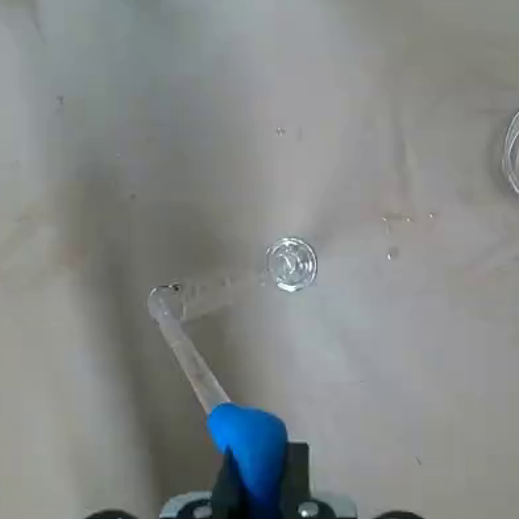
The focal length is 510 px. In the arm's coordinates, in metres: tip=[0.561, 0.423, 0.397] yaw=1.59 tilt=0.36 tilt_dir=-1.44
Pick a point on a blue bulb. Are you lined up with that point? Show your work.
Blue bulb: pixel (246, 441)
Where the gripper would land: (425, 284)
Offset right in the picture ≈ 0.002 m
Offset up in the picture ≈ 0.016 m (measured in the arm's xy plane; from this camera angle, the point appears below the landing spot)
Picture right, in the arm's axes = (cos(yaw), sin(yaw)) = (cos(1.59), sin(1.59)) = (-0.019, 1.000)
Picture up, in the arm's axes = (-sin(yaw), cos(yaw)) = (-1.000, -0.019)
Move = offset right * picture right + offset up * picture up = 0.002 * (-0.019, 1.000) + 0.016 * (-1.000, -0.019) = (-0.016, 0.002) m
Goal = tip + move = (0.561, 0.423) + (-0.016, 0.002) = (0.545, 0.425) m
Length of the move = sqrt((-0.016)^2 + 0.002^2) = 0.016 m
Lined up (within 0.02 m)? 0.016 < 0.02, so yes
